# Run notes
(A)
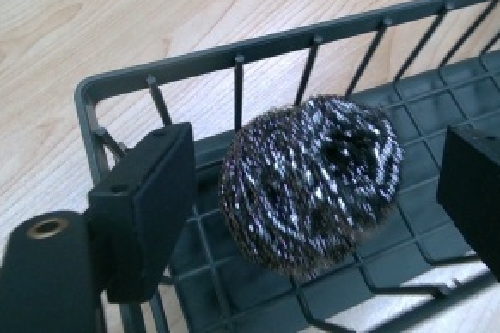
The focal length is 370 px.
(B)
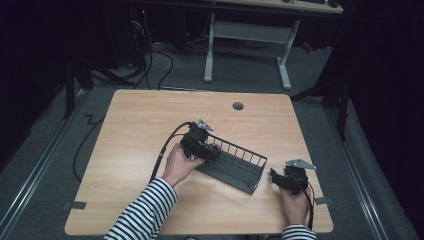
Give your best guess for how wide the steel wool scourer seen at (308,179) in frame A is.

5.8cm.

